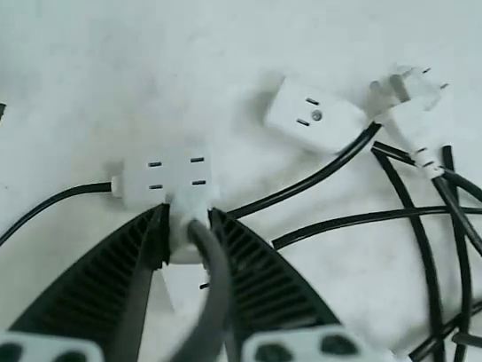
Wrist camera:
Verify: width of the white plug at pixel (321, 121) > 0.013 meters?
yes
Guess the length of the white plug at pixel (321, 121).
around 0.044 meters
